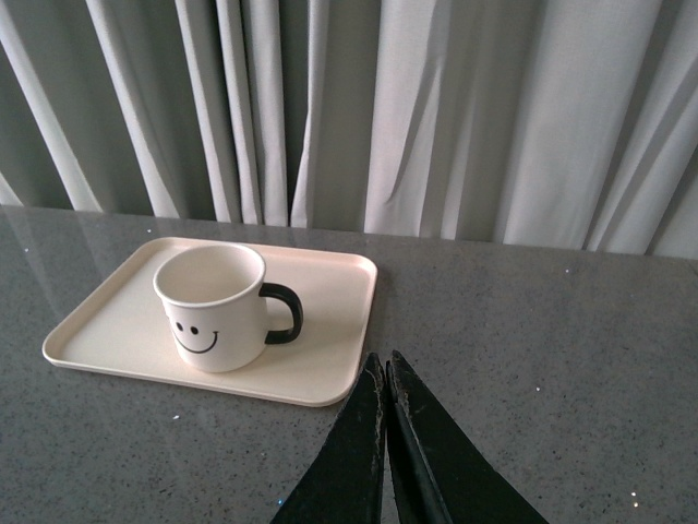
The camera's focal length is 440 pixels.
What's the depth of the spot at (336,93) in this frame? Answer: Estimated at 20.2 inches.
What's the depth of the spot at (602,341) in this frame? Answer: Estimated at 17.1 inches.
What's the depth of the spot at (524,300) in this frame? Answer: Estimated at 19.3 inches.
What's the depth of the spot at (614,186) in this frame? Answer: Estimated at 19.8 inches.
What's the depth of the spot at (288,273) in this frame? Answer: Estimated at 20.8 inches.
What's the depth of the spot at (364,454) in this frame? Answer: Estimated at 2.6 inches.
